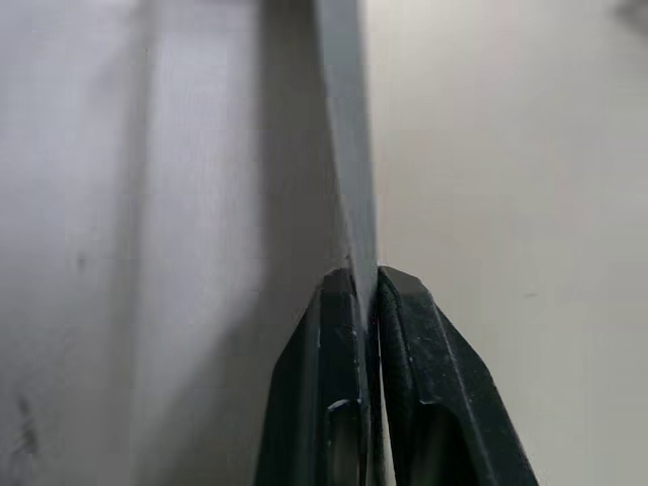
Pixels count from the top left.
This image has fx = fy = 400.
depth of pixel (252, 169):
12 cm
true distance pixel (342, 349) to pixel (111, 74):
12 cm
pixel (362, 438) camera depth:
6 cm
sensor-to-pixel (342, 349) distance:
7 cm
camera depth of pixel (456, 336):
7 cm
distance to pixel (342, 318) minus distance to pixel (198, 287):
-3 cm
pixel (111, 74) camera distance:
13 cm
